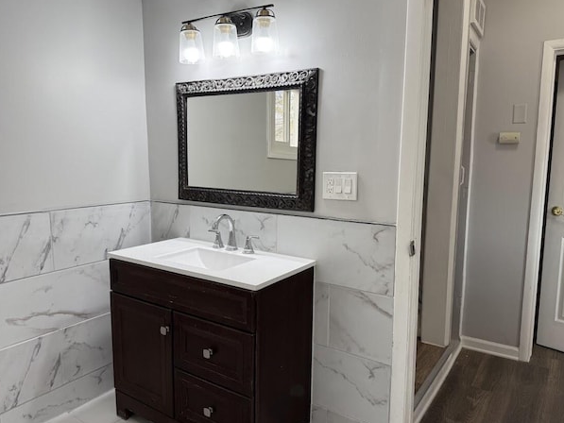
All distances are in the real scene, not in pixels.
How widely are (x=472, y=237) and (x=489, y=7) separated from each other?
1484 mm

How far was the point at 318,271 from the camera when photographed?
2.04 meters

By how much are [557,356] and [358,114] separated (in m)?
2.30

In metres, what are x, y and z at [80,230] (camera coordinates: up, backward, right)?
(-0.10, -2.32, -1.07)

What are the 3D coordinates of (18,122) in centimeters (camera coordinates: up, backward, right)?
(41, -202, -122)

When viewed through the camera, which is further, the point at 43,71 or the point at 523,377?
the point at 523,377

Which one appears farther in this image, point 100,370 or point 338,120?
point 100,370

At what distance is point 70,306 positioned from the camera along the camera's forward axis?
90.4 inches

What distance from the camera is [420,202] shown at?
1851 mm

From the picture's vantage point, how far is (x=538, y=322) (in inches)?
120

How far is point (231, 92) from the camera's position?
7.38ft

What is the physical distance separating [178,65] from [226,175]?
0.68 metres

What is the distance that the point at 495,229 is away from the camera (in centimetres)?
289

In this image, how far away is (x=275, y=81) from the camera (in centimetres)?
208

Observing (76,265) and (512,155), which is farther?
(512,155)

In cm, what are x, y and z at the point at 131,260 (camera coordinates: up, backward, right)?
(-23, -206, -71)

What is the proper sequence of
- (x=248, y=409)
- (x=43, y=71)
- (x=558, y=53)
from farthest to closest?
1. (x=558, y=53)
2. (x=43, y=71)
3. (x=248, y=409)

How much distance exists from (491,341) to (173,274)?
227 centimetres

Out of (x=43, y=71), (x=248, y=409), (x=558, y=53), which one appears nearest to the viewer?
(x=248, y=409)

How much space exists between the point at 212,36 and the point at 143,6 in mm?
570

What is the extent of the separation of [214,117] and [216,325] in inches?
44.1

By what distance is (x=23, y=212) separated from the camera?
206cm

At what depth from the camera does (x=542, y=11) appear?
8.59ft
